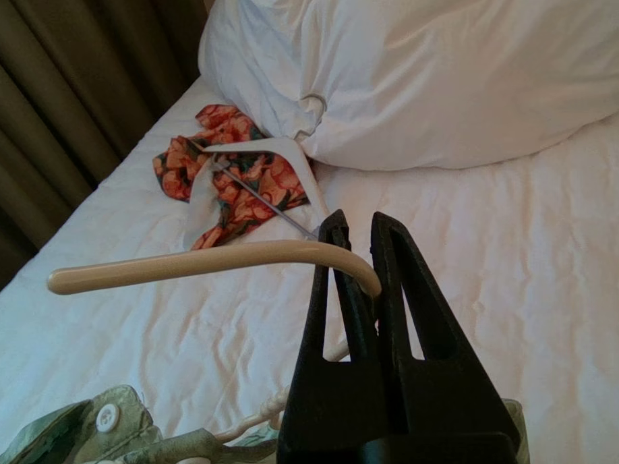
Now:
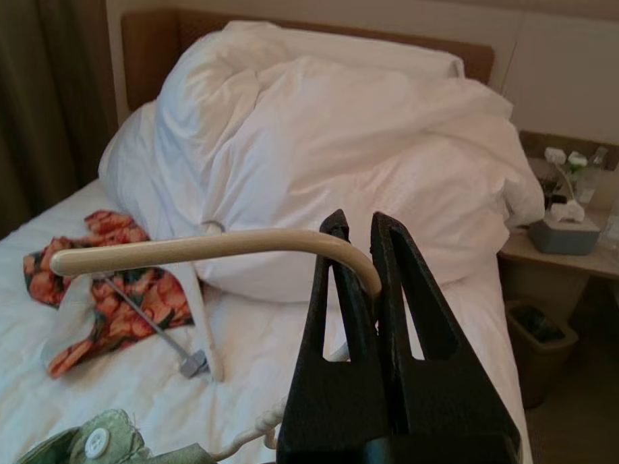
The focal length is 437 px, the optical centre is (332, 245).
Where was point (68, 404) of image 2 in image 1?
[213, 283]
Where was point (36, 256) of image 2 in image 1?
[161, 157]
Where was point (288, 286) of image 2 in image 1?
[396, 153]
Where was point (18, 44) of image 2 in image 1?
out of view
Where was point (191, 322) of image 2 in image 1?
[306, 201]
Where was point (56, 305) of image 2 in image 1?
[186, 199]
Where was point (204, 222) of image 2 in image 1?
[304, 97]
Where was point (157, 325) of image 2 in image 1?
[276, 207]
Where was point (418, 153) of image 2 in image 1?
out of view
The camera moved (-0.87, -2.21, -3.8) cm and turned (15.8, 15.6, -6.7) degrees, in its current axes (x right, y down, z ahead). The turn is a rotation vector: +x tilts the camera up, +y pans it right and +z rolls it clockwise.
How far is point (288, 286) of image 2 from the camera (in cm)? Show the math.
Same point in image 1: (396, 153)
Lens distortion: small
Without the rotation = (396, 153) rotated by (-15.8, -15.6, 6.7) degrees = (279, 276)
Shift in y = 276 − 286 = -10 px
Pixels from centre = 276 − 245 = 31 px
Depth = (focal length × move down − pixels from centre × move ahead) / shift = (437 × (-2.21) − 31 × (-3.8)) / (-10) = (-965.77 − (-117.8)) / (-10) = -847.97 / (-10) = 84.8 cm
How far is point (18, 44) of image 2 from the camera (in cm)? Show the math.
Same point in image 1: out of view, so can't triangulate
Depth ≈ 156.7 cm
